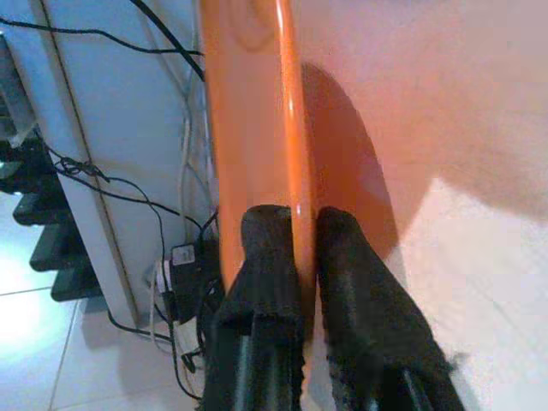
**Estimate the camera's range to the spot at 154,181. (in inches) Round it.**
Estimated at 20in.

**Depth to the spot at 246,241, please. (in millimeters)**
Approximately 80mm.

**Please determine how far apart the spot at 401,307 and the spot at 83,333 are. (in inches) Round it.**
31in or so.

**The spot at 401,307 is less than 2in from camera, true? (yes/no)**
no

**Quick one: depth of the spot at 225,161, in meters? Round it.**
That's 0.26m.

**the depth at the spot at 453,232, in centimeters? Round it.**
10cm or so.

